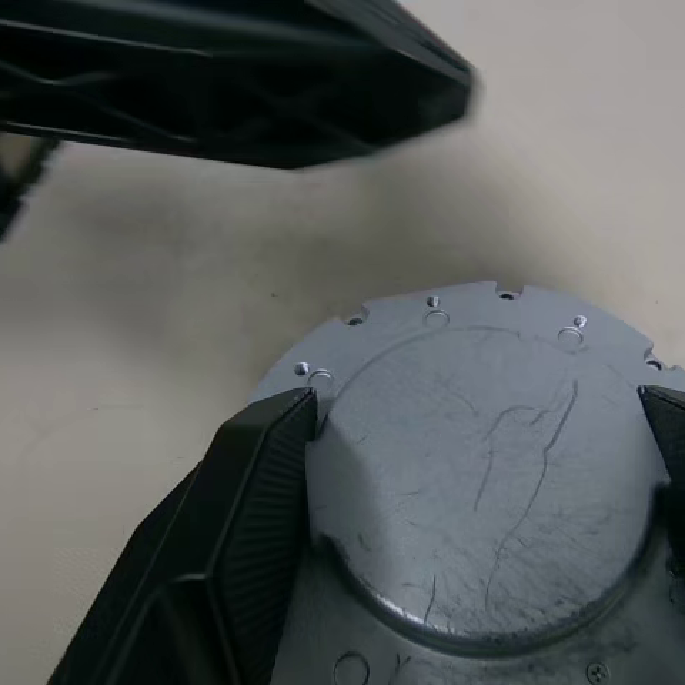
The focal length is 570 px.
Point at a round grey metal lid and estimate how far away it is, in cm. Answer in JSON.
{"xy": [485, 471], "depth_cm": 8.7}
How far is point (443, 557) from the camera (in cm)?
7.9
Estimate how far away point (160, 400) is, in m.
0.132
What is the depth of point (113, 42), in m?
0.067
